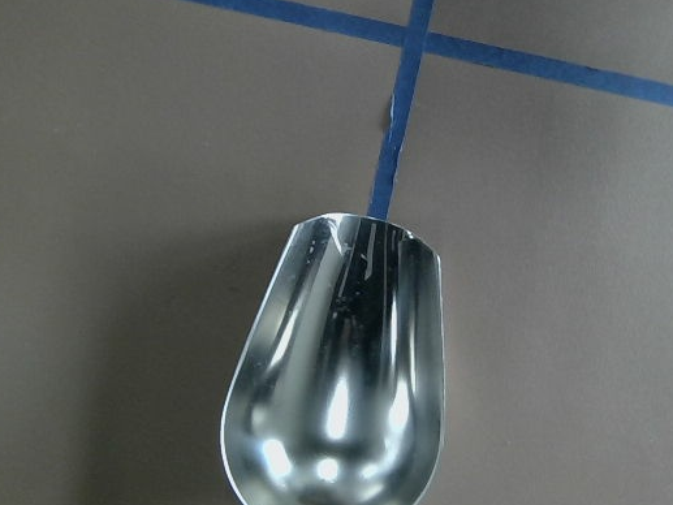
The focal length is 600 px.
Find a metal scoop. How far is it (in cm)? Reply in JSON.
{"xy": [333, 415], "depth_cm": 27.5}
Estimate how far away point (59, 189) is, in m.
0.297
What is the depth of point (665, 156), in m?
0.296
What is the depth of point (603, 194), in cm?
29.7
